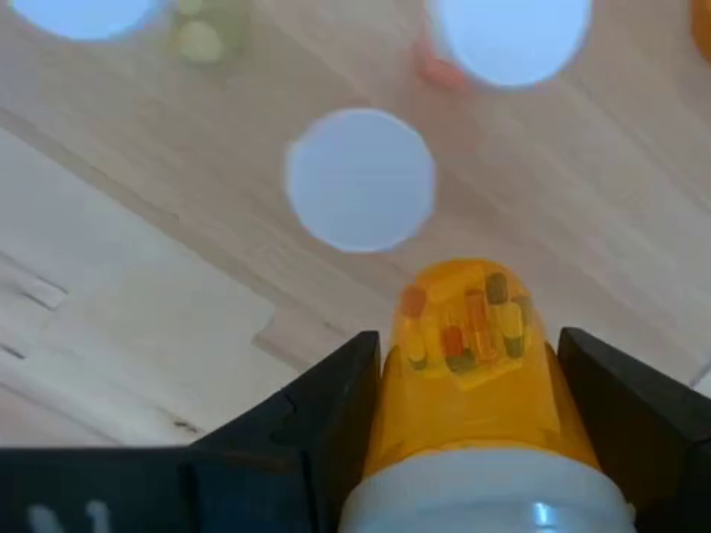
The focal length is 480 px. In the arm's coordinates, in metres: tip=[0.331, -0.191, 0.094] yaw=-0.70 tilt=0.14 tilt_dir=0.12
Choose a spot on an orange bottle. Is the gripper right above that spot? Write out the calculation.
Orange bottle: at (459, 369)
Spot straight below the gripper: (467, 350)
Offset right in the image ≈ -0.005 m
Offset up in the image ≈ 0.006 m (measured in the arm's xy plane; from this camera angle, the point appears below the landing spot)
Image right, in the arm's axes = (cos(yaw), sin(yaw)) = (cos(-0.70), sin(-0.70)) = (0.765, -0.644)
Image up, in the arm's axes = (-sin(yaw), cos(yaw)) = (0.644, 0.765)
Move = offset right * image right + offset up * image up = -0.005 * (0.765, -0.644) + 0.006 * (0.644, 0.765) = (0.000, 0.008) m
Target = tip + move = (0.331, -0.191) + (0.000, 0.008) = (0.331, -0.183) m
Length of the move = sqrt(0.000^2 + 0.008^2) = 0.008 m
Lined up (within 0.02 m)? 0.008 < 0.02, so yes
